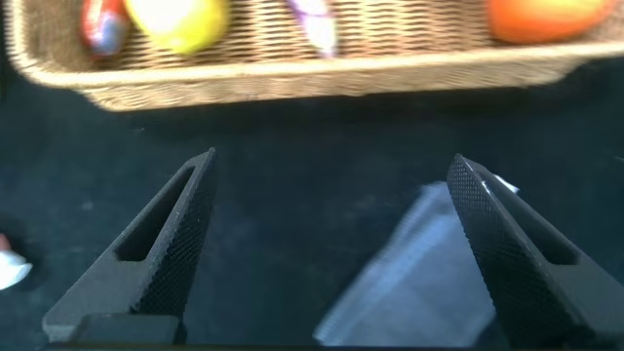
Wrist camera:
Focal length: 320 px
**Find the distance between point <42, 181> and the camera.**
251 millimetres.

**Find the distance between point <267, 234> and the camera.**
255 millimetres.

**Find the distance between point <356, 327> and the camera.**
229 millimetres.

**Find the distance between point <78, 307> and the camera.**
66 millimetres.

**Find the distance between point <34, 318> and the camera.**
250 millimetres.

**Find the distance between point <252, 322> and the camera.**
254 millimetres.

